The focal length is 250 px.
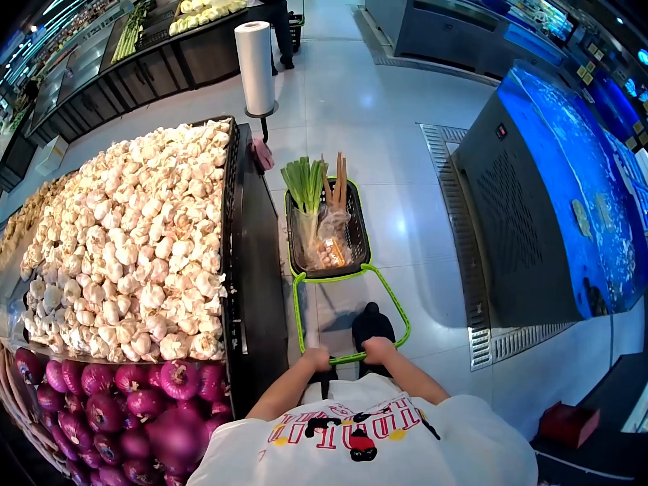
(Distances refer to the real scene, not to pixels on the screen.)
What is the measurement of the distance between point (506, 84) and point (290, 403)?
191.0cm

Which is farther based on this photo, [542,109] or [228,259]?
[542,109]

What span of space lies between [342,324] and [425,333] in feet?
1.79

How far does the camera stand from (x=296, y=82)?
2.03 metres

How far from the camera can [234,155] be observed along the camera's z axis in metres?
0.78

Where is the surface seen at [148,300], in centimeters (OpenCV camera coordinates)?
(-40.3, 13.1, 45.8)

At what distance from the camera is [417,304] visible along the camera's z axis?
148.7 cm

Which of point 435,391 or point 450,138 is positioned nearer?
point 435,391

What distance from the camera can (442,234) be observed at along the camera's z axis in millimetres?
1568

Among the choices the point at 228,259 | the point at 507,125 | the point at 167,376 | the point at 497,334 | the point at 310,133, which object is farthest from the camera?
the point at 310,133

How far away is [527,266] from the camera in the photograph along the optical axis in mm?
1051

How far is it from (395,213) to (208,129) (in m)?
1.34

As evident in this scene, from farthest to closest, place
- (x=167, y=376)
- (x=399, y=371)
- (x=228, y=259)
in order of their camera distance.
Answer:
1. (x=228, y=259)
2. (x=399, y=371)
3. (x=167, y=376)

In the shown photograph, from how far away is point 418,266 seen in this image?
5.019 feet

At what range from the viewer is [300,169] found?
3.832 feet

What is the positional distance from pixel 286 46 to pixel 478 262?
8.351 feet

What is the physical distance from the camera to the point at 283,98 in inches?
79.24

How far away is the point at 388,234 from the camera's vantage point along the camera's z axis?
1631 mm

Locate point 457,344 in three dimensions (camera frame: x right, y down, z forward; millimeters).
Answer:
(864, 661, 1354)

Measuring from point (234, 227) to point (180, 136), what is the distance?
0.37 m

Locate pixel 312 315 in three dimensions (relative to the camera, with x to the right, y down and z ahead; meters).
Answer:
(-0.066, 0.425, 1.430)

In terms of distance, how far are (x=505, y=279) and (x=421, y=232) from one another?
665mm

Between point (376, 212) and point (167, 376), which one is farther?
point (376, 212)
